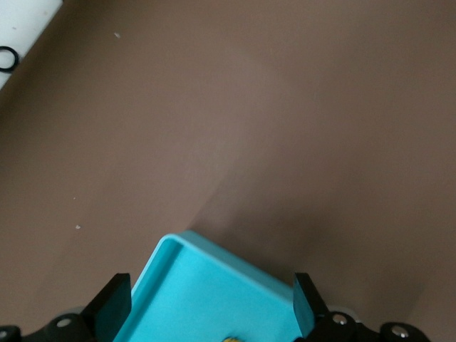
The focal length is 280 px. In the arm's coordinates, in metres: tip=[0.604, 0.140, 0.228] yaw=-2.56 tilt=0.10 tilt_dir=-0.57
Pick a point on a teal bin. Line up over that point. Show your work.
Teal bin: at (197, 293)
Spot straight below the gripper: (230, 217)
Offset right in the picture ≈ -0.050 m
Offset up in the picture ≈ -0.109 m
Picture right, in the arm's axes = (cos(yaw), sin(yaw)) = (cos(-2.56), sin(-2.56)) = (-0.836, -0.549)
Picture up, in the arm's axes = (-sin(yaw), cos(yaw)) = (0.549, -0.836)
Move = offset right * picture right + offset up * picture up = -0.050 * (-0.836, -0.549) + (-0.109) * (0.549, -0.836) = (-0.018, 0.119) m
Goal = tip + move = (0.604, 0.140) + (-0.018, 0.119) = (0.586, 0.259) m
Distance to move = sqrt((-0.018)^2 + 0.119^2) = 0.120 m
Lined up already (within 0.02 m)? 0.120 >= 0.02, so no
